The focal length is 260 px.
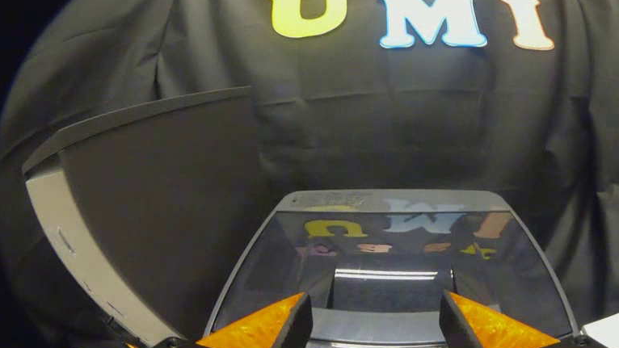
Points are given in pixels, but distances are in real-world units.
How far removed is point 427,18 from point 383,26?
0.485 ft

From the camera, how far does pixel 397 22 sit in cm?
68.4

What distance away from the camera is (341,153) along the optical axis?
86.7 cm

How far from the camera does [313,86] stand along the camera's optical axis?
0.835m

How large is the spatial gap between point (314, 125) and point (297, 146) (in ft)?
0.336

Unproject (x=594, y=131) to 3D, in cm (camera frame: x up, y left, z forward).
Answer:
(19.3, -87.5, 43.1)

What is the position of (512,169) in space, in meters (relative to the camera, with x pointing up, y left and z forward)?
(0.031, -0.678, 0.687)

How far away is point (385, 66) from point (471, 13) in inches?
14.92

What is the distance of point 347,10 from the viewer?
0.729 m

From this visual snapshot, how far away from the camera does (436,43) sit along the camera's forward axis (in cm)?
65.5

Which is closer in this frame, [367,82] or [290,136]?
[367,82]

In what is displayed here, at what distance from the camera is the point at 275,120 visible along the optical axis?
901mm

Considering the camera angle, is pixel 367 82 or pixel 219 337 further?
pixel 367 82

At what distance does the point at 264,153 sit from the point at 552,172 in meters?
1.077

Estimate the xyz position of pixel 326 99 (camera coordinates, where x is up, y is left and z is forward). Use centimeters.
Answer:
(28.2, -4.4, 83.5)

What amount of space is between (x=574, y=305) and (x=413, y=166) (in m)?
0.933

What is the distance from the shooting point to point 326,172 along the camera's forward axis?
901 millimetres

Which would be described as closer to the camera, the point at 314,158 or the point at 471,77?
the point at 471,77

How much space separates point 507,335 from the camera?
2.46 inches

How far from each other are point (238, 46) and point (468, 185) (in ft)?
3.320

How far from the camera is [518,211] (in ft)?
2.389
